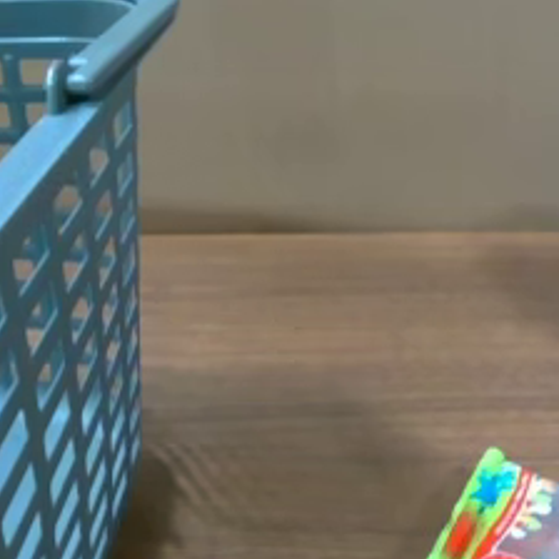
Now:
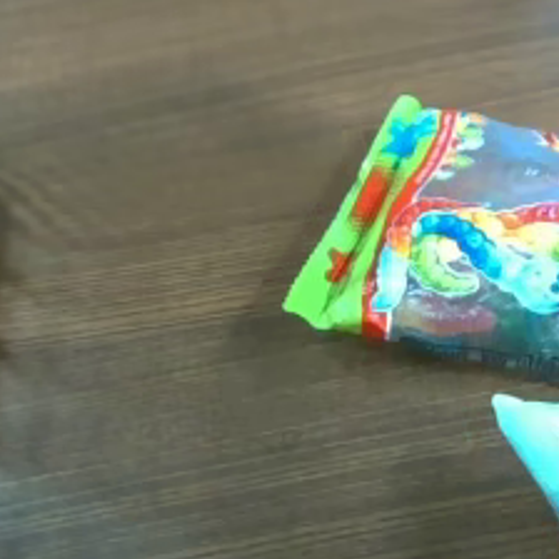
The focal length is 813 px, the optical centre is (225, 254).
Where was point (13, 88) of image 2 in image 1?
[183, 367]
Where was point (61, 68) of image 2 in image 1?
[221, 357]
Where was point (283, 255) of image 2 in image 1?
out of view
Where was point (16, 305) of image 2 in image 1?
out of view
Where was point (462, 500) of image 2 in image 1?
out of view
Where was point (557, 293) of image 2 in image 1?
out of view
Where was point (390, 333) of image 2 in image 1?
out of view
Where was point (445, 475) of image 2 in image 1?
out of view
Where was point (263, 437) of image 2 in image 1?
out of view
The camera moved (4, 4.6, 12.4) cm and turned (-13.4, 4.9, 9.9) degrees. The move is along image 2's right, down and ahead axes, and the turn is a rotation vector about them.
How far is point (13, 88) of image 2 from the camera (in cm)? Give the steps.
Same point in image 1: (183, 367)
Lens distortion: small
Without the rotation = (183, 367) rotated by (13.4, -4.9, -9.9) degrees = (117, 188)
Parallax in x = 117 − 13 = 104 px
Pixels from centre = 117 − 225 = -108 px
Depth = (focal length × move right − pixels from centre × move ahead) ÷ parallax = (813 × 4 − (-108) × 12.4) ÷ 104 = (3252 − (-1339.2)) ÷ 104 = 4591.2 ÷ 104 = 44.1 cm
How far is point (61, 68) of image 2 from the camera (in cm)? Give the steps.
Same point in image 1: (221, 357)
Lens distortion: small
Without the rotation = (221, 357) rotated by (13.4, -4.9, -9.9) degrees = (153, 172)
Parallax in y = 172 − 68 = 104 px
Pixels from centre = 172 − 254 = -82 px
Depth = (focal length × move down − pixels from centre × move ahead) ÷ parallax = (813 × 4.6 − (-82) × 12.4) ÷ 104 = (3739.8 − (-1016.8)) ÷ 104 = 4756.6 ÷ 104 = 45.7 cm
